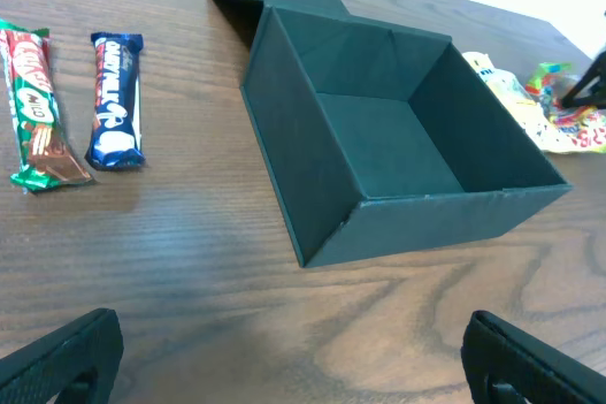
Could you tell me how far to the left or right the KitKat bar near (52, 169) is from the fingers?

left 0.131 m

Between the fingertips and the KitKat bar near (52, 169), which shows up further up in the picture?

the KitKat bar near (52, 169)

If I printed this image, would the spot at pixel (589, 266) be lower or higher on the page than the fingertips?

higher

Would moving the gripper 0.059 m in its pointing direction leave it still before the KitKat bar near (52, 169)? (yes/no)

yes

